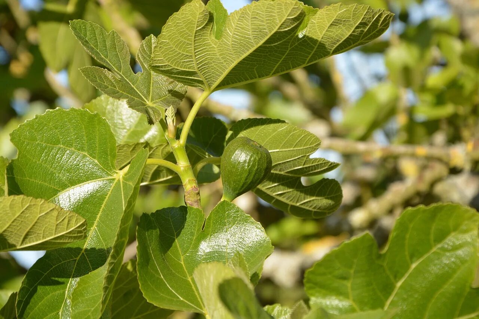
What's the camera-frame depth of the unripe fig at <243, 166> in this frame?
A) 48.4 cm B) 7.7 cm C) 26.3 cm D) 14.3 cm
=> A
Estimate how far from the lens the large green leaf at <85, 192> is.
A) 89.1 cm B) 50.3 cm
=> B
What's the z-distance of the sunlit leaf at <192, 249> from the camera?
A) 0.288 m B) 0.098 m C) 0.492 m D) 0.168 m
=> C
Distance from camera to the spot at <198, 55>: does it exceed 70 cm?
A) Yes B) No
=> B
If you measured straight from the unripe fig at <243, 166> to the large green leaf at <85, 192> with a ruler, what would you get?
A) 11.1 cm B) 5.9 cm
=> A
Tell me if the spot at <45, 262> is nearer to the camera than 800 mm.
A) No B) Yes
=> B
